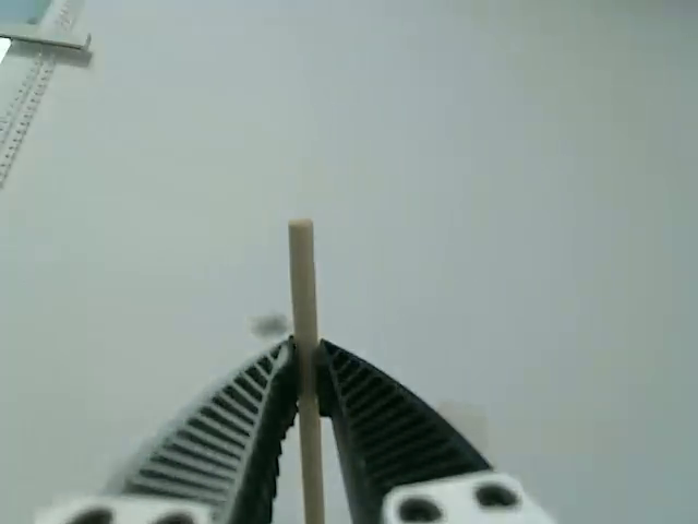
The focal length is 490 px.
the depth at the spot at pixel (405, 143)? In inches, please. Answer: 23.4
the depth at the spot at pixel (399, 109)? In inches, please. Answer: 24.1
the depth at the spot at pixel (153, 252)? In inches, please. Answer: 20.1
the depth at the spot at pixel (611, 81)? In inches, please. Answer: 25.8
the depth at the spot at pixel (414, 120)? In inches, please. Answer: 23.9
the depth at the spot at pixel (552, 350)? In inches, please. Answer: 20.6
